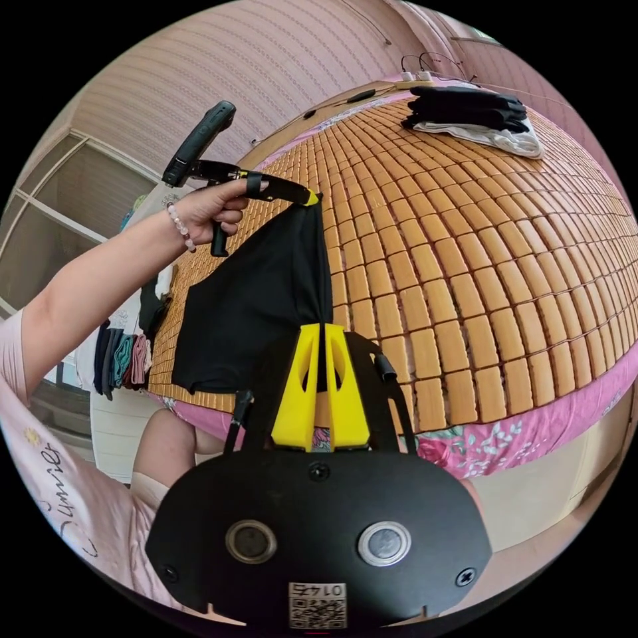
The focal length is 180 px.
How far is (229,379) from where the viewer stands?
0.881 ft

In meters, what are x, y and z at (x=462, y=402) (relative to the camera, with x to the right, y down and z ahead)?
(0.113, 0.061, 0.114)

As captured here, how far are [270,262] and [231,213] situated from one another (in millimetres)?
97

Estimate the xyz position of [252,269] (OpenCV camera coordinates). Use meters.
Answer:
(-0.119, -0.098, 0.309)

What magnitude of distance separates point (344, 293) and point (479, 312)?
0.452 ft

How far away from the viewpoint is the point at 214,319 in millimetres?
339

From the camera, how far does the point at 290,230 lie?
0.899ft

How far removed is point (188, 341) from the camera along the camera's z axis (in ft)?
1.320

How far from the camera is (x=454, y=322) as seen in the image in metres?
0.135

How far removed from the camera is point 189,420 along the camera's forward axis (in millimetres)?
391

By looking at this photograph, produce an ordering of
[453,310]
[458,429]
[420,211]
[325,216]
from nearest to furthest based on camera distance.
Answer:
[458,429] < [453,310] < [420,211] < [325,216]

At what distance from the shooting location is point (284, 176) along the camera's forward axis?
0.436m

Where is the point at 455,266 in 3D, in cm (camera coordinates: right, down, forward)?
(13.1, -5.6, 14.5)

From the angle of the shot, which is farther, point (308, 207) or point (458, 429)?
point (308, 207)

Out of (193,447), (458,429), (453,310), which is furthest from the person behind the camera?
(193,447)

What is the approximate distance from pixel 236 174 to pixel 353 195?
173 millimetres

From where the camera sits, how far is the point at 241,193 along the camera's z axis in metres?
0.195

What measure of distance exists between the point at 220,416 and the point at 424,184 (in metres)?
0.477

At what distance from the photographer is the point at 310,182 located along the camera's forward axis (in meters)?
0.338

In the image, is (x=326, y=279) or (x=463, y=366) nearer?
(x=463, y=366)

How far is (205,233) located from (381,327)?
0.263 meters

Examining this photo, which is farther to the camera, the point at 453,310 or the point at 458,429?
the point at 453,310

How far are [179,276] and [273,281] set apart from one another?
0.827 meters
